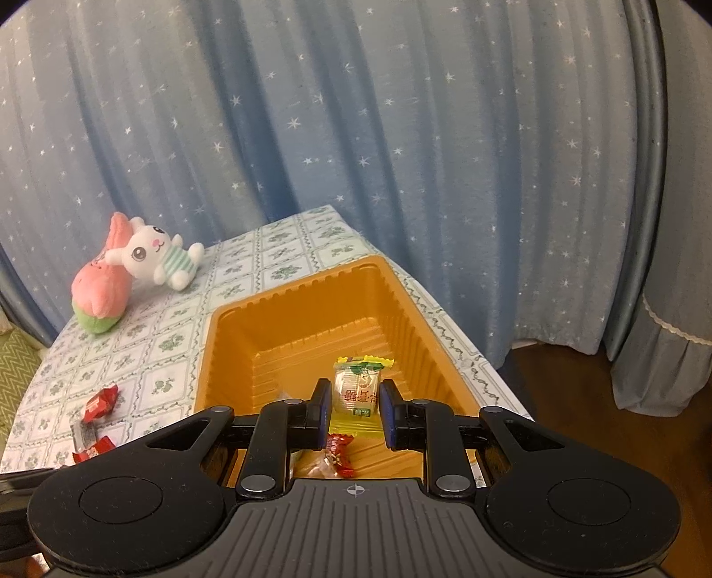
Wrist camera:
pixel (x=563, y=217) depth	0.878 metres
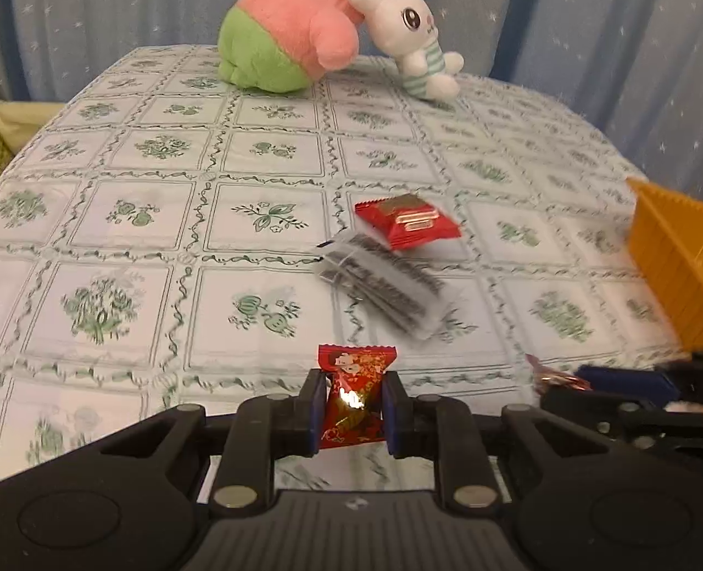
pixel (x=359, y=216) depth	0.298 metres
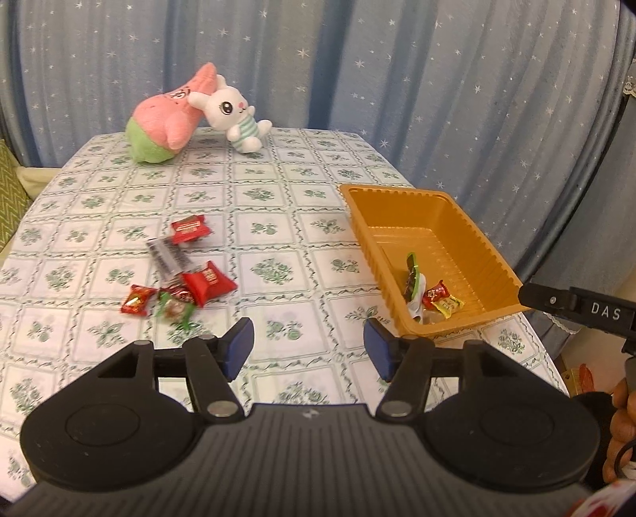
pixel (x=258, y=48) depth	0.719 metres
